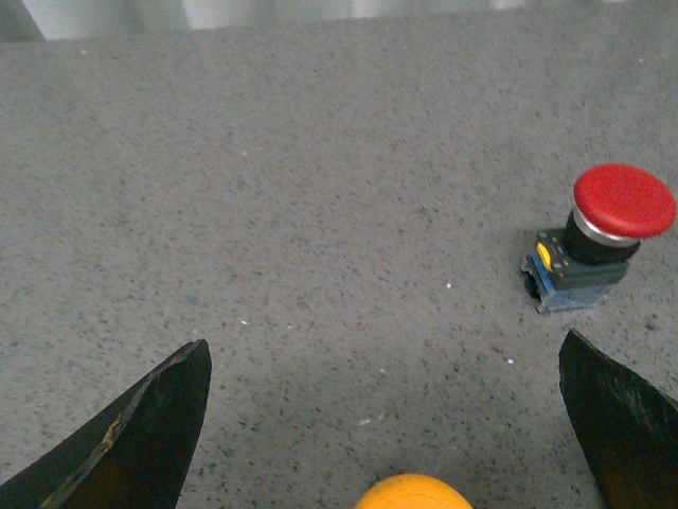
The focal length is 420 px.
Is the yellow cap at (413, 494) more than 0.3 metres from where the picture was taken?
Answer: nope
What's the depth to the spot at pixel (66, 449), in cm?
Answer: 6.6 centimetres
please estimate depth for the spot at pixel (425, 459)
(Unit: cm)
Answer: 18.6 centimetres
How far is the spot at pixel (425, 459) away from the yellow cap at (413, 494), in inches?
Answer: 3.0 inches
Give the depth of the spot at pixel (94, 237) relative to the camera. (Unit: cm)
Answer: 26.6 centimetres
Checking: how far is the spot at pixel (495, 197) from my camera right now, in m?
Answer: 0.273 metres
